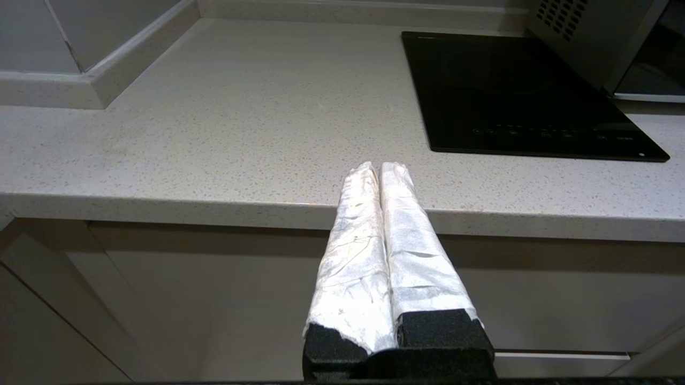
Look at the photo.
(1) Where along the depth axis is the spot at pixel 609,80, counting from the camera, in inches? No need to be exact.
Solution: The depth is 20 in.
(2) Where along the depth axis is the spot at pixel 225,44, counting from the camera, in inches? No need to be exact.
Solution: The depth is 27 in.
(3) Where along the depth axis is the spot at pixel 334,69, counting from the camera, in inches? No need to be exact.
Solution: The depth is 24 in.
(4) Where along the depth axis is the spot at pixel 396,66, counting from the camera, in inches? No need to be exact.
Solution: The depth is 25 in.
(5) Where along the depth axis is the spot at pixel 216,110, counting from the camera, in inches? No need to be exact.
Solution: The depth is 20 in.
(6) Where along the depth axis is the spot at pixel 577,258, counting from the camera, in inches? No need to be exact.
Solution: The depth is 18 in.
